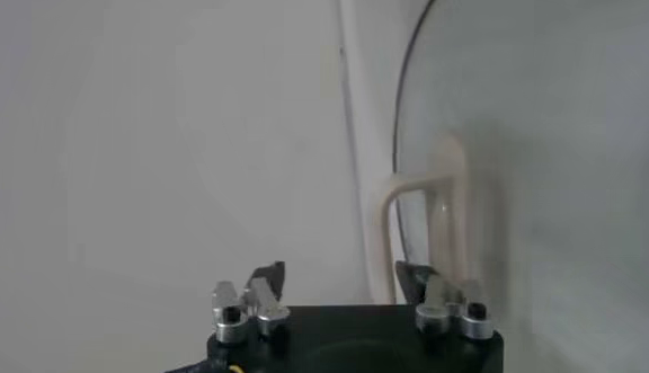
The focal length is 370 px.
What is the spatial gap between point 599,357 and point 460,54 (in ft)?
0.533

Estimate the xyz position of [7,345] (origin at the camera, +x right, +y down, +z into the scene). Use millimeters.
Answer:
(-407, 203, 467)

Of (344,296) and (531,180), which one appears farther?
(344,296)

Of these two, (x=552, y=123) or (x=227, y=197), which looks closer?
(x=552, y=123)

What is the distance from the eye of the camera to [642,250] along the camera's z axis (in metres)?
0.129

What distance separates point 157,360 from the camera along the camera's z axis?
1.666 ft

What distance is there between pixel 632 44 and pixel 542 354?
14.7 cm

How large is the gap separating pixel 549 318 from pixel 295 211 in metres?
0.354

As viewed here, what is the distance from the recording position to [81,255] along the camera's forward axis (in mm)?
460

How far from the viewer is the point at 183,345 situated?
51.0 centimetres

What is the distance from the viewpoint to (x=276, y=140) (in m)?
0.475

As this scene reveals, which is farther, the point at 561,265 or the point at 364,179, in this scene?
the point at 364,179

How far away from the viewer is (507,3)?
17.0cm

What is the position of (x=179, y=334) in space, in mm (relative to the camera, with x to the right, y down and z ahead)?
(-199, 202, 506)

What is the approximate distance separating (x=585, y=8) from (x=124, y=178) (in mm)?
467

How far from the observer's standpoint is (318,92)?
1.550 feet

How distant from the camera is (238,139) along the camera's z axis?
18.33 inches
